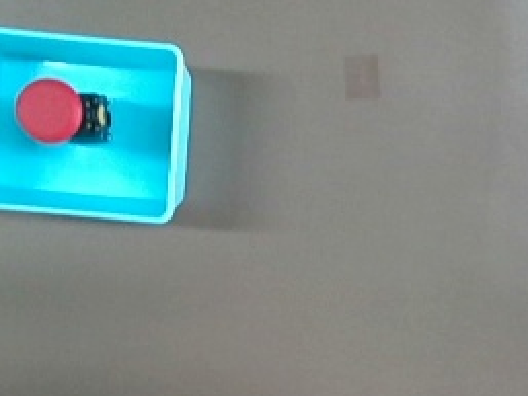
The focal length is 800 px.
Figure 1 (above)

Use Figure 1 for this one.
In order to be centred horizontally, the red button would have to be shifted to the right.
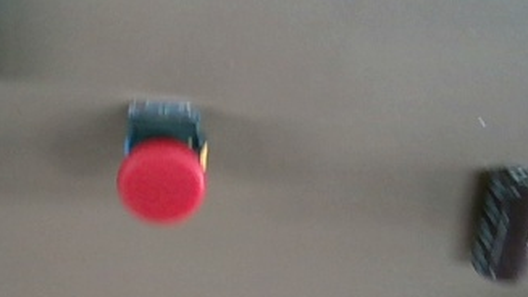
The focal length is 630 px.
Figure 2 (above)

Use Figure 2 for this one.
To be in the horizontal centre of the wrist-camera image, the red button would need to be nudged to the right.
